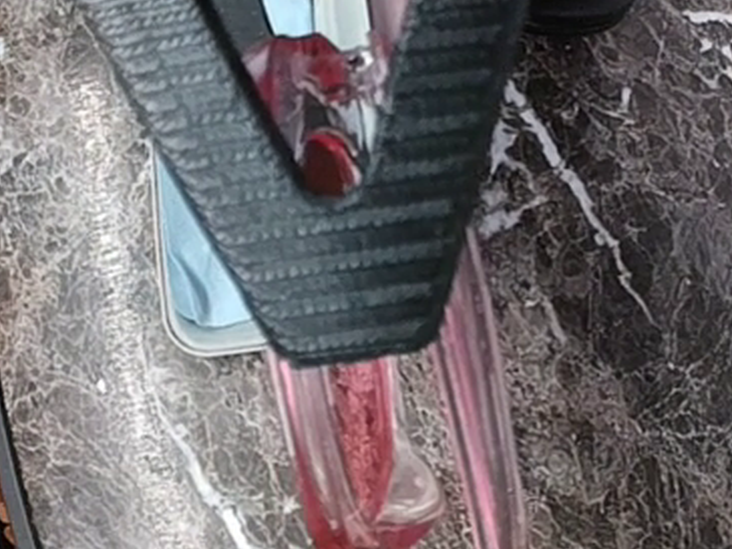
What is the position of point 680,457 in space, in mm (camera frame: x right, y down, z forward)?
(117, 71, 235)

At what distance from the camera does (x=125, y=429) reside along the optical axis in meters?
0.23

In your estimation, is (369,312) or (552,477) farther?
(552,477)

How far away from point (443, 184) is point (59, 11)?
0.830 feet

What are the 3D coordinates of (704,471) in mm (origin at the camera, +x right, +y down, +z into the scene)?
(127, 78, 234)

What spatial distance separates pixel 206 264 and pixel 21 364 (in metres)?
0.08

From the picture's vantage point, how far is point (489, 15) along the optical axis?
0.05 m

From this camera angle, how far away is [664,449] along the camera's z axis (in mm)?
235

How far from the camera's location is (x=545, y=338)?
23.9 cm

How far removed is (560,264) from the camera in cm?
24.2

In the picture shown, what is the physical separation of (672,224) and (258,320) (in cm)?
22.3

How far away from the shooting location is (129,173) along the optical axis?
0.24 metres

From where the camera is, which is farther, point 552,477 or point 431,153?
point 552,477

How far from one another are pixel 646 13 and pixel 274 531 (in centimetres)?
24.9

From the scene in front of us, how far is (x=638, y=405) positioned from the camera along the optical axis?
0.24m

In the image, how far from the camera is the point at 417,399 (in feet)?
0.78

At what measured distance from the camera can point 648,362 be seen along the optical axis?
23.9 cm

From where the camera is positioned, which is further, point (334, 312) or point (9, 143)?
point (9, 143)

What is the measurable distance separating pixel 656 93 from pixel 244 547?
0.763 feet

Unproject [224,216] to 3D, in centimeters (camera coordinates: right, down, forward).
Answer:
(-1.3, -0.5, 6.0)

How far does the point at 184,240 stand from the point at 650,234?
6.68 inches
